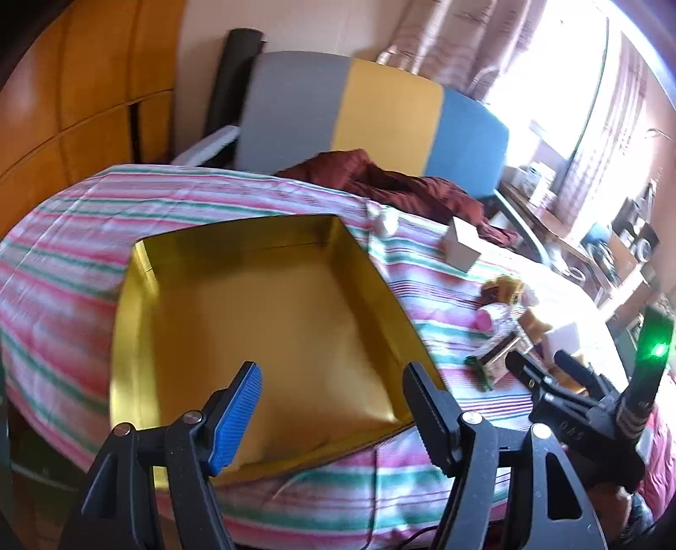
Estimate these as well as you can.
Q1. Does the shallow gold tin tray at (270,321) appear closer to the camera than point (280,481) in this picture? Reply YES or NO.
A1. NO

Q2. By how much does the camera's distance to point (519,217) exceed its distance to point (536,389)? Give it in centimeters. Round it.
A2. 72 centimeters

Q3. I need to know which is nearer the camera, point (444,368) or point (159,360).
A3. point (159,360)

Q4. Which sits in front relative to the camera, point (551,292) or point (511,327)?
A4. point (511,327)

